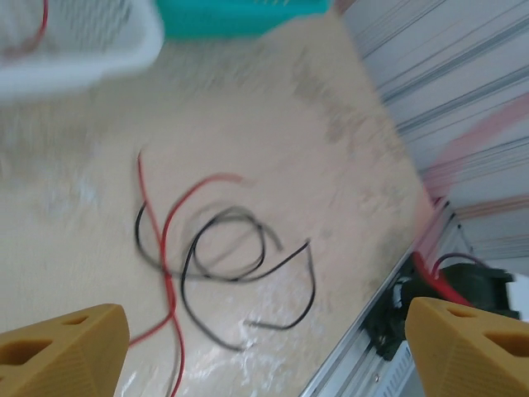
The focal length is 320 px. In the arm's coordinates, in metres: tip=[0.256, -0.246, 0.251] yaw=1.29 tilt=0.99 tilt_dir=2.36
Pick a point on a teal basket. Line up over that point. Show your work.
Teal basket: at (188, 18)
Going straight down, the gripper lands at: (102, 316)
Gap right in the picture ~ 0.018 m
Gap up in the picture ~ 0.282 m
Picture right, in the arm's axes = (cos(yaw), sin(yaw)) = (cos(1.29), sin(1.29)) = (0.277, 0.961)
Picture up, in the arm's axes = (-sin(yaw), cos(yaw)) = (-0.961, 0.277)
Move = gap right * picture right + gap up * picture up = 0.018 * (0.277, 0.961) + 0.282 * (-0.961, 0.277) = (-0.266, 0.095) m
Target = tip + move = (0.256, -0.246) + (-0.266, 0.095) = (-0.010, -0.151) m
Distance to move = sqrt((-0.266)**2 + 0.095**2) = 0.282 m
Lined up before moving (within 0.02 m)? 0.282 >= 0.02, so no
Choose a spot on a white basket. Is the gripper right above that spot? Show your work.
White basket: at (96, 40)
Going straight down, the gripper lands at: (102, 316)
Gap right in the picture ~ -0.054 m
Gap up in the picture ~ 0.228 m
Picture right, in the arm's axes = (cos(yaw), sin(yaw)) = (cos(1.29), sin(1.29)) = (0.277, 0.961)
Picture up, in the arm's axes = (-sin(yaw), cos(yaw)) = (-0.961, 0.277)
Move = gap right * picture right + gap up * picture up = -0.054 * (0.277, 0.961) + 0.228 * (-0.961, 0.277) = (-0.234, 0.011) m
Target = tip + move = (0.256, -0.246) + (-0.234, 0.011) = (0.022, -0.235) m
Distance to move = sqrt((-0.234)**2 + 0.011**2) = 0.234 m
Lined up (within 0.02 m)? 0.234 >= 0.02, so no
